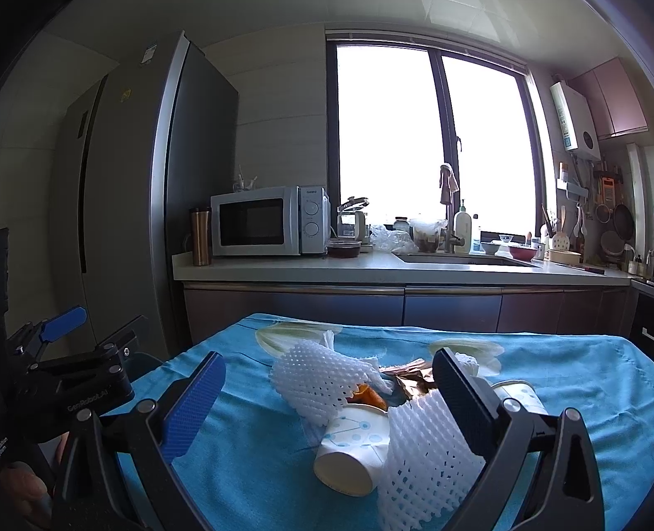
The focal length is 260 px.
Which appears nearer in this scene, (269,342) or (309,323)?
(269,342)

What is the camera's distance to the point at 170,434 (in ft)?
0.180

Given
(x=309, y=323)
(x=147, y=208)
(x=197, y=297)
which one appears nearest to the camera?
(x=309, y=323)

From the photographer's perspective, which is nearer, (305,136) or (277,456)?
(277,456)

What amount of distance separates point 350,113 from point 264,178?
2.045ft

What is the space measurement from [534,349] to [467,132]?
142.1 centimetres

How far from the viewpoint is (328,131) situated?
4.037 ft

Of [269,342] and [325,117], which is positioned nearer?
[269,342]

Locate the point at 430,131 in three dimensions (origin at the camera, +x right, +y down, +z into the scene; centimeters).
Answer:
(60.0, -79.3, 124.9)

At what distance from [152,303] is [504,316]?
3.836 ft

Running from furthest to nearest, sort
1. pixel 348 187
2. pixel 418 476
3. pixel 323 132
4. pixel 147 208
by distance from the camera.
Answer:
pixel 348 187, pixel 323 132, pixel 147 208, pixel 418 476

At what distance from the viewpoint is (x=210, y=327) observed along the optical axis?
0.789 metres

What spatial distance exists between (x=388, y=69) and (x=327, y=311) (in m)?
1.495

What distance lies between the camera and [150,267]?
67.4 centimetres

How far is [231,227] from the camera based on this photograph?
0.948 meters

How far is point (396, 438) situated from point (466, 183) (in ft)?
4.960

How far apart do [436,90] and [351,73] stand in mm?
529

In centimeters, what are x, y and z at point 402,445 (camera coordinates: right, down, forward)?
(5.1, 12.1, 13.5)

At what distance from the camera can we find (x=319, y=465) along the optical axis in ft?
0.501

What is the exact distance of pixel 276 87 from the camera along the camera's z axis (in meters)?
1.177

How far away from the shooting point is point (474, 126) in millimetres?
1217

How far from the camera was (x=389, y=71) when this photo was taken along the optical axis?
3.963 ft

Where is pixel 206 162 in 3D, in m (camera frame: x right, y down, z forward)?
(-0.525, -0.460, 0.968)
